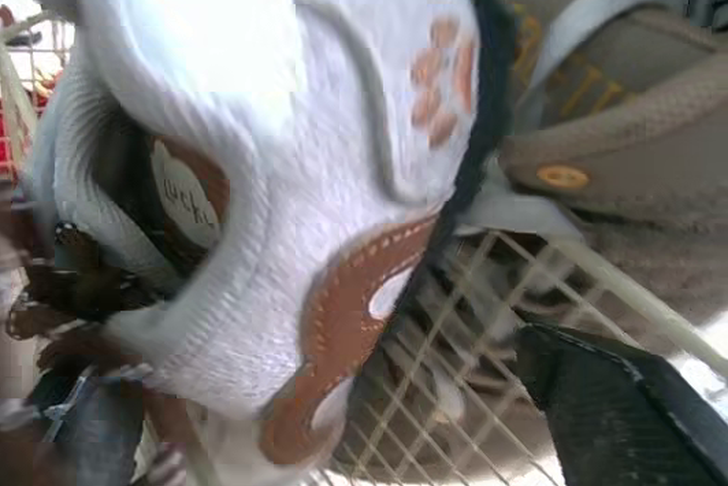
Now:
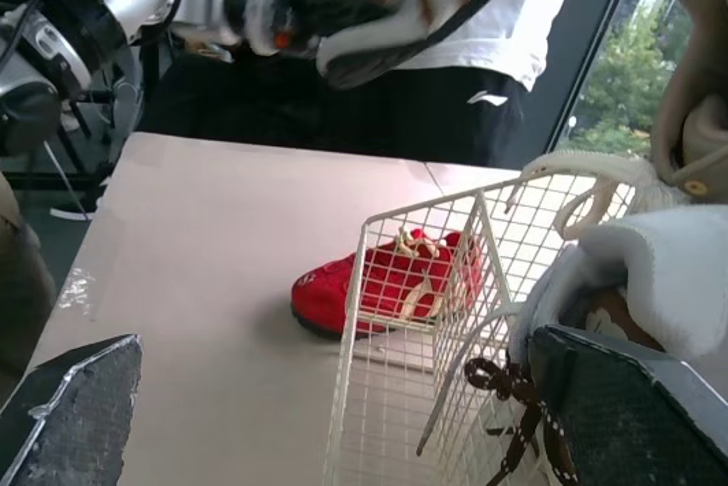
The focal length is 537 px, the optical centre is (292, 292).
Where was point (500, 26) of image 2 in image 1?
out of view
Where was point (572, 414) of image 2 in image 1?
on the gripper
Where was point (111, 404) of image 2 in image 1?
on the gripper
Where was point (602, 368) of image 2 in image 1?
on the gripper
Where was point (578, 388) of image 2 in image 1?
on the gripper
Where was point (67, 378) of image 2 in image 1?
on the gripper
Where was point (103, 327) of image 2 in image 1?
out of view
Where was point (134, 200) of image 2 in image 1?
out of view
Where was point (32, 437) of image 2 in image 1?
on the gripper
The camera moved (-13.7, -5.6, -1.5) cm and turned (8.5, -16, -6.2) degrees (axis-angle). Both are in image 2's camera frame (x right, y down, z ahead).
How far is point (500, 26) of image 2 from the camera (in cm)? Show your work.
Match in image 1: out of view, so can't triangulate
Depth ≈ 76.7 cm
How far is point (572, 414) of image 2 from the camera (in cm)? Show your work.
Match in image 1: it moves with the camera, so can't triangulate
Depth ≈ 8.8 cm
